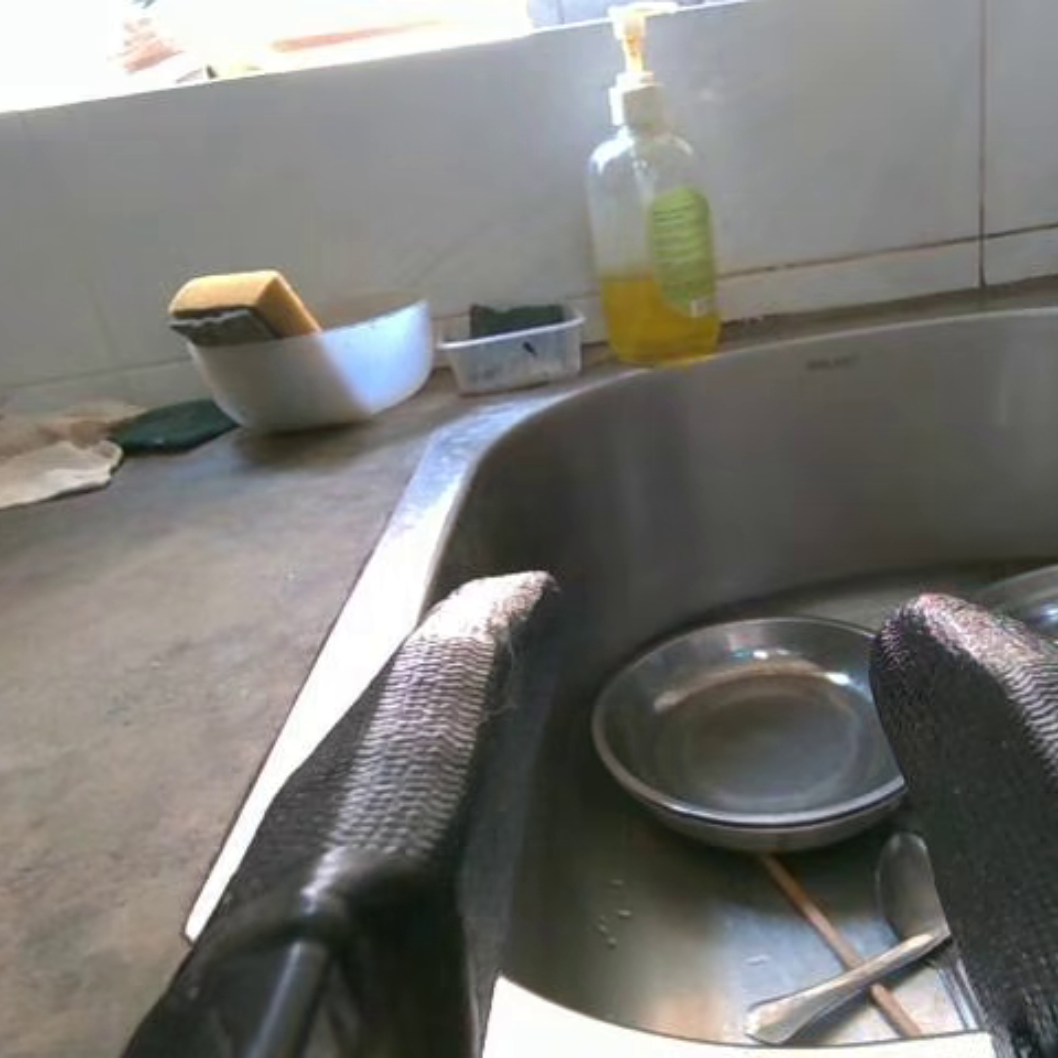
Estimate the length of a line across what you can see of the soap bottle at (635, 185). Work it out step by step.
Actual size ≈ 6.5 cm
Opposite edges: (586, 191), (698, 178)
Size in the image = sqrt((698 - 586)^2 + (191 - 178)^2) = 113 px
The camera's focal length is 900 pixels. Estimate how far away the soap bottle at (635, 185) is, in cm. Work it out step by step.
Distance = focal length * actual size / size in the image = 900 * 6.5 / 113 = 51.8 cm
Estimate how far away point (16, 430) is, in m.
0.564
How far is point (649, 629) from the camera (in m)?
0.561
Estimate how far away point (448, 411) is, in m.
0.499
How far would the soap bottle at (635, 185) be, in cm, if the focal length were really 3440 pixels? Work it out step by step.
Distance = focal length * actual size / size in the image = 3440 * 6.5 / 113 = 197.9 cm
